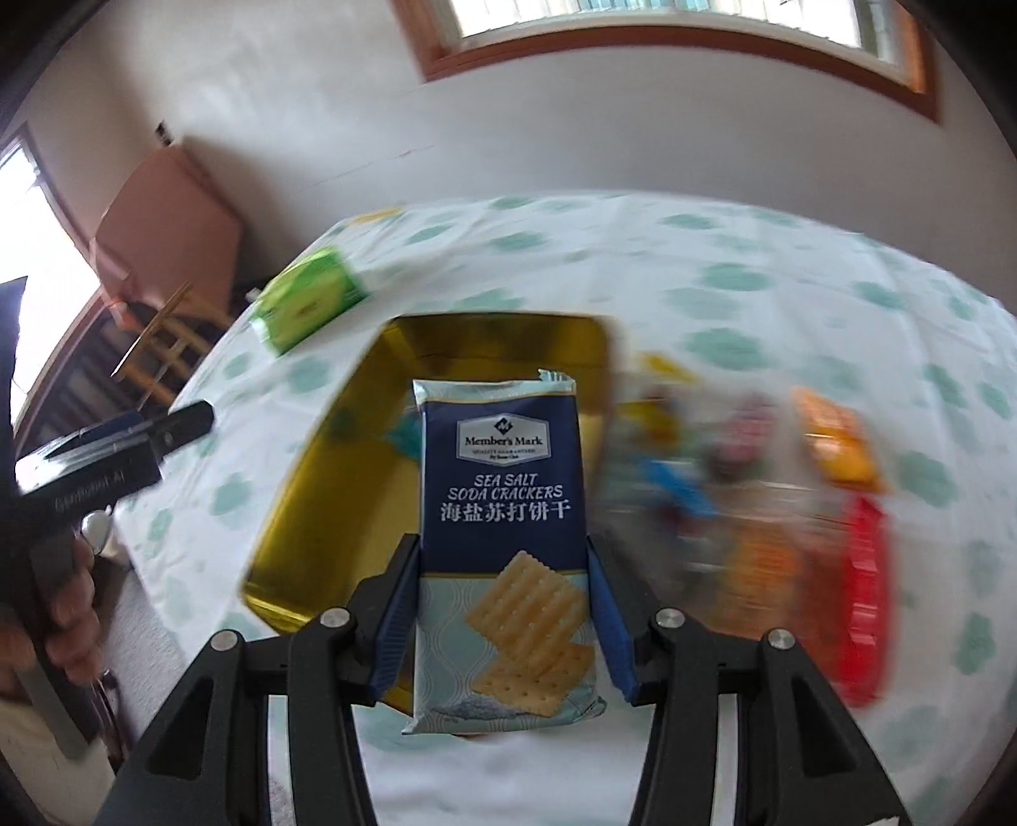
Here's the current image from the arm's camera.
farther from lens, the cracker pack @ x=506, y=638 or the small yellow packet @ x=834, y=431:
The small yellow packet.
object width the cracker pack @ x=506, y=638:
49 millimetres.
